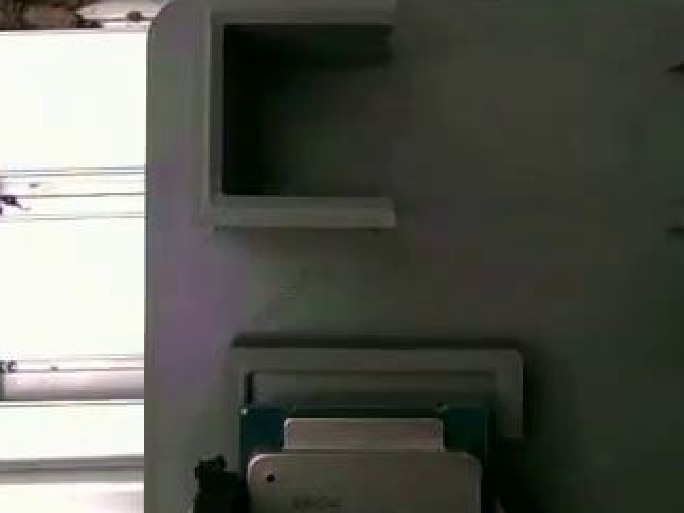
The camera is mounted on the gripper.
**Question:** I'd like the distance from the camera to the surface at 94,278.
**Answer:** From where the picture was taken, the surface at 94,278 is about 17.9 cm away.

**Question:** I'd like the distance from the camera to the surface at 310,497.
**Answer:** From where the picture was taken, the surface at 310,497 is about 15.2 cm away.

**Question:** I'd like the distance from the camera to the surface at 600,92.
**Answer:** From where the picture was taken, the surface at 600,92 is about 17.5 cm away.

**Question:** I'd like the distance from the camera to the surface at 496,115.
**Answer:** From where the picture was taken, the surface at 496,115 is about 17.4 cm away.

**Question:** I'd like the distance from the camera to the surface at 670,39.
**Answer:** From where the picture was taken, the surface at 670,39 is about 17.6 cm away.

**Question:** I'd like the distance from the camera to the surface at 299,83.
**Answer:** From where the picture was taken, the surface at 299,83 is about 17.3 cm away.

